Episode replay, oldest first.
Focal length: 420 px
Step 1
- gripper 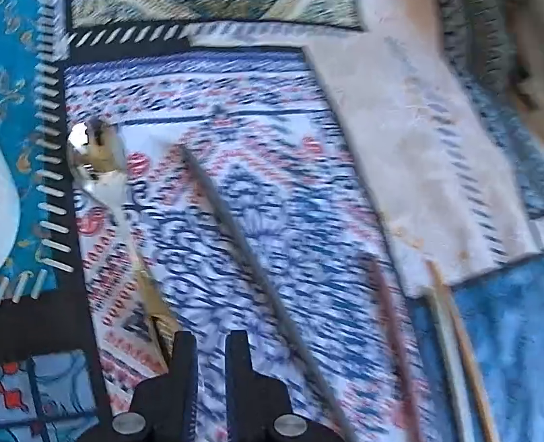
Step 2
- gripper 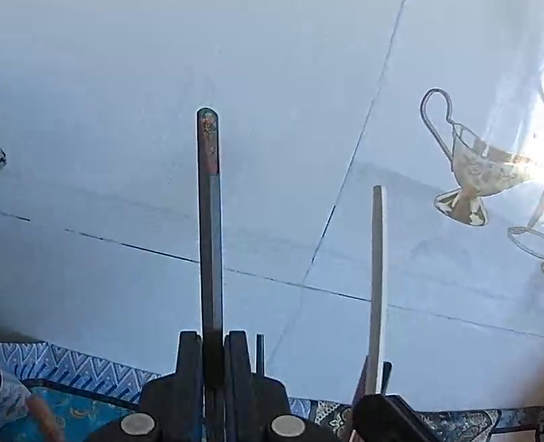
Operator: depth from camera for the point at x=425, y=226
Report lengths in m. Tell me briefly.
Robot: Looks like 0.284 metres.
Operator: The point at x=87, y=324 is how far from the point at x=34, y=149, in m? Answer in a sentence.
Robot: I get 0.134 metres.
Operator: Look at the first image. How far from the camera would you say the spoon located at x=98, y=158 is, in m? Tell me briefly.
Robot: About 0.189 metres from the camera.
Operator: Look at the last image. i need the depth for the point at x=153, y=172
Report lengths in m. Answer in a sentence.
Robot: The point at x=153, y=172 sits about 0.243 metres away.
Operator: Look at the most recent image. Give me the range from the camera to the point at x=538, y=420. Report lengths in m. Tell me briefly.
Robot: Roughly 0.404 metres from the viewpoint.
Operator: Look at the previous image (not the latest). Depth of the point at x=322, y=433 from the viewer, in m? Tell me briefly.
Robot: Close to 0.075 metres.
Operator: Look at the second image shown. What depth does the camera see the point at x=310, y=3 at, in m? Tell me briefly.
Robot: About 0.218 metres from the camera.
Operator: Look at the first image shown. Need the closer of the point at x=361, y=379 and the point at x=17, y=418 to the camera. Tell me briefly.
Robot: The point at x=17, y=418, it seems.
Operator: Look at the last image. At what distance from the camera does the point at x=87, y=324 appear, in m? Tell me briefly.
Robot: 0.277 metres, roughly.
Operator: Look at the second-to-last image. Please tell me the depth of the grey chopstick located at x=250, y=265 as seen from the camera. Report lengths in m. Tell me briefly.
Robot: 0.210 metres.
